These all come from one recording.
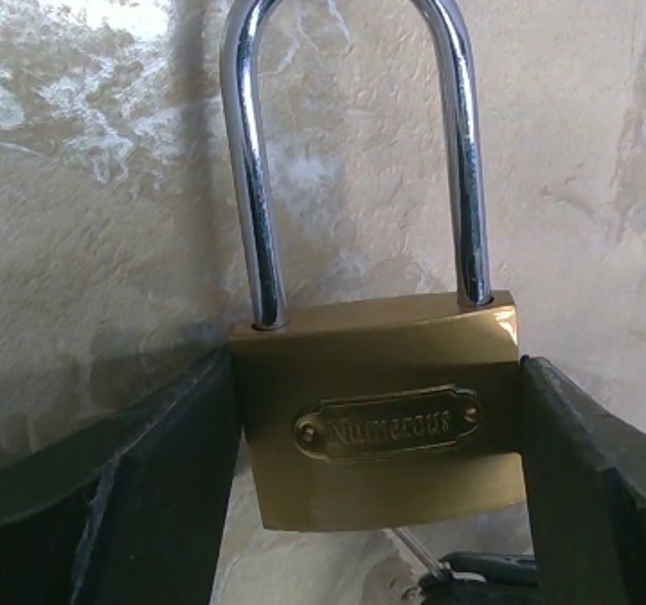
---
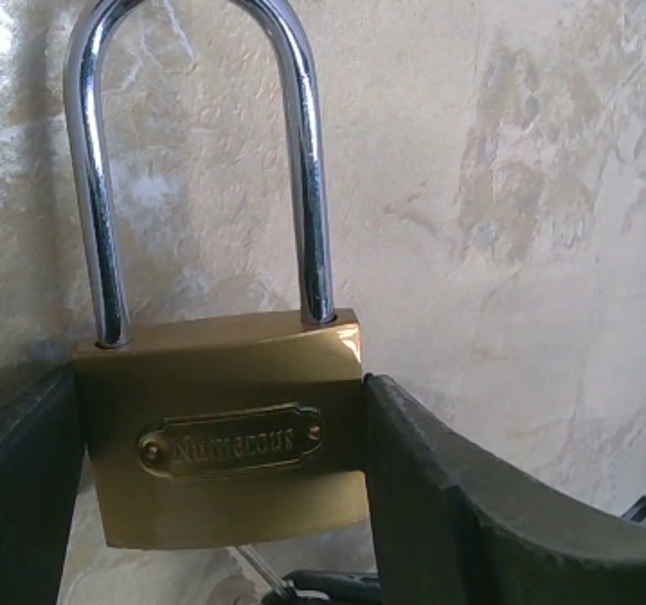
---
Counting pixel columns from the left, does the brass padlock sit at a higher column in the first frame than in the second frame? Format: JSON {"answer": "yes"}
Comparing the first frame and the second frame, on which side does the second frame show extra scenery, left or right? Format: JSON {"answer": "right"}
